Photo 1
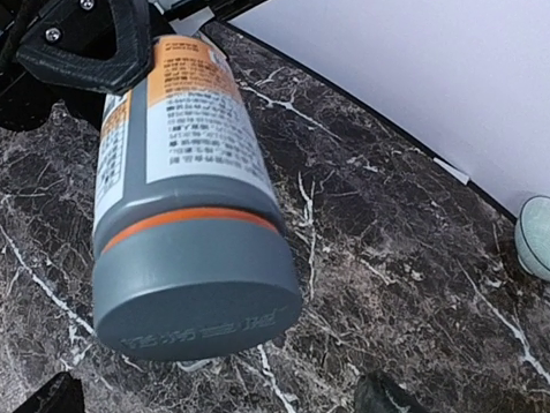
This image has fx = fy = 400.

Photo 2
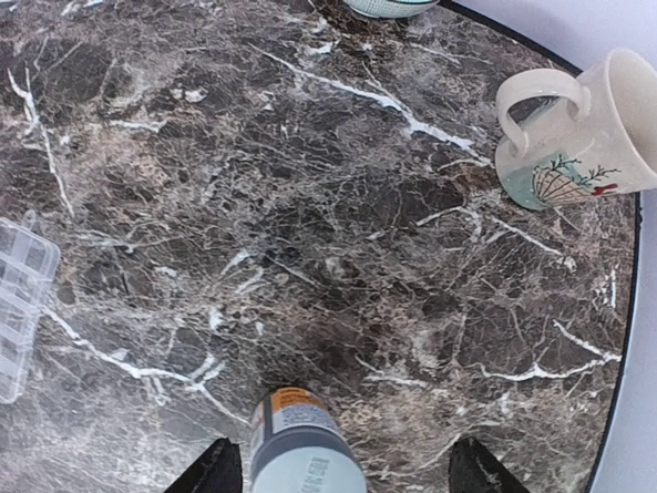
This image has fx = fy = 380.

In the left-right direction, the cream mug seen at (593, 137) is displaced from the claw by 146 mm right.
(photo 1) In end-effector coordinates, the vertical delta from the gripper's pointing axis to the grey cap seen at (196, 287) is 36 mm up.
